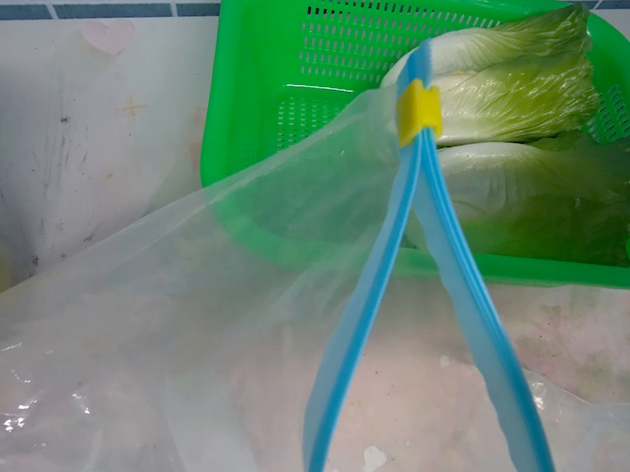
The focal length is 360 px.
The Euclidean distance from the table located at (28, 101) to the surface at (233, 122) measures 230 millimeters.
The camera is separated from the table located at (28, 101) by 350 millimeters.
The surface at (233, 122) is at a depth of 263 millimeters.
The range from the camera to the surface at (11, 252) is 271 millimeters.
